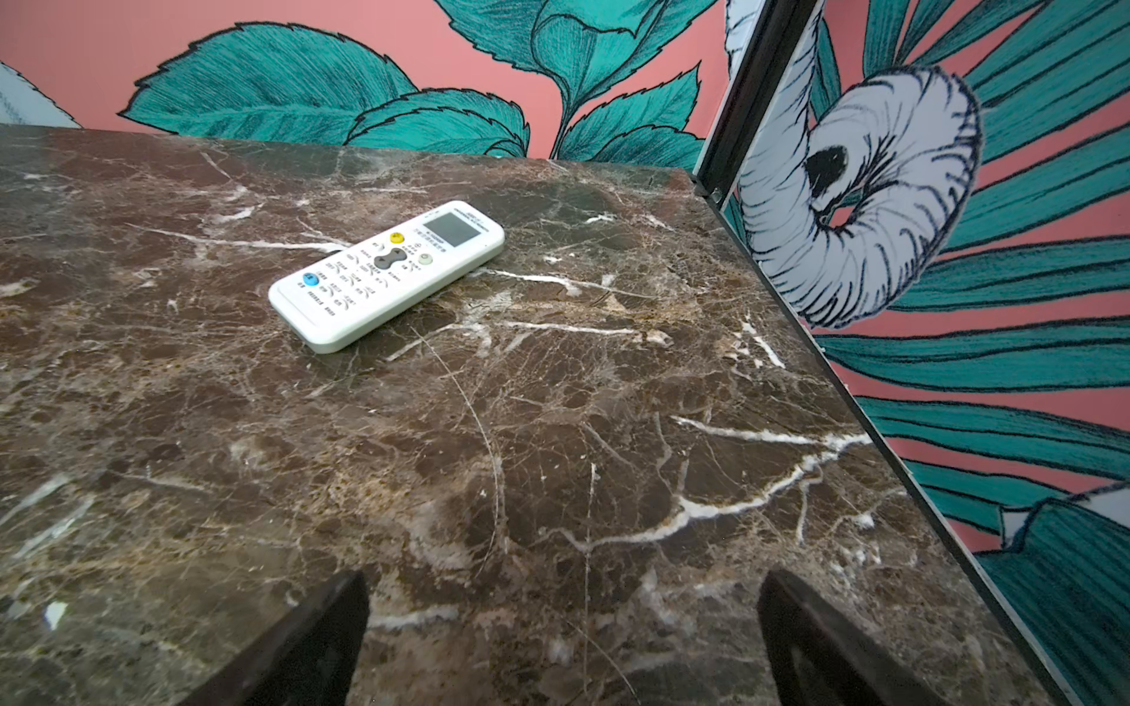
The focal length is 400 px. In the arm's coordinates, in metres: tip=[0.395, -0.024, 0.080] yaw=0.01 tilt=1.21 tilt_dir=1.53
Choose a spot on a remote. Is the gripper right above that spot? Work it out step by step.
Remote: pixel (343, 295)
Going straight down, the gripper lands at: (531, 647)
Offset right in the image ~ -0.105 m
Offset up in the image ~ 0.137 m
Image right, in the arm's axes = (cos(yaw), sin(yaw)) = (cos(0.01), sin(0.01)) = (1.000, 0.010)
Image up, in the arm's axes = (-sin(yaw), cos(yaw)) = (-0.010, 1.000)
Move = offset right * image right + offset up * image up = -0.105 * (1.000, 0.010) + 0.137 * (-0.010, 1.000) = (-0.106, 0.136) m
Goal = tip + move = (0.395, -0.024) + (-0.106, 0.136) = (0.289, 0.112) m
Distance to move = sqrt((-0.106)**2 + 0.136**2) = 0.172 m
Lined up (within 0.02 m)? 0.172 >= 0.02, so no
